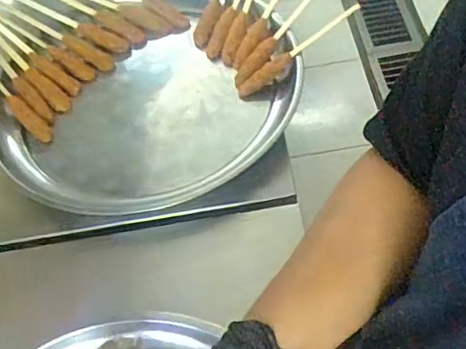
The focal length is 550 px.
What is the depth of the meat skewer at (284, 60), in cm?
79.0
